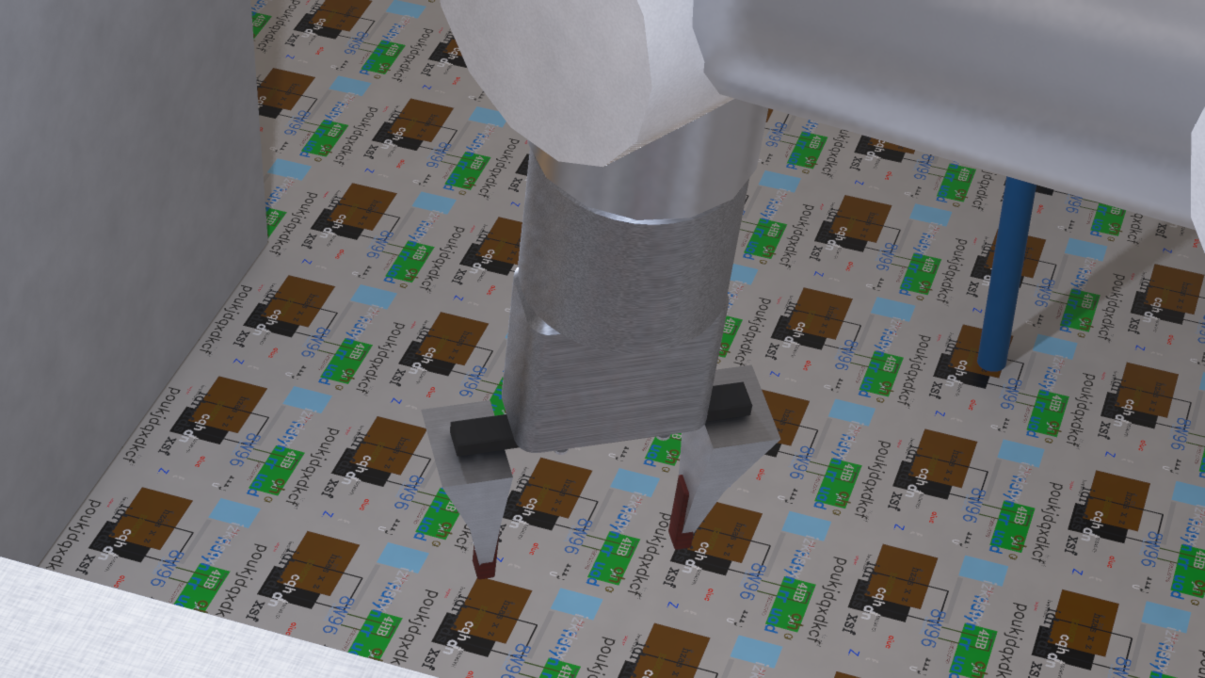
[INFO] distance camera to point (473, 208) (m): 2.68
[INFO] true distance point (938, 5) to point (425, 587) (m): 1.72
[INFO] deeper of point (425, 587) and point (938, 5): point (425, 587)
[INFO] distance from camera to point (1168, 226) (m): 2.69
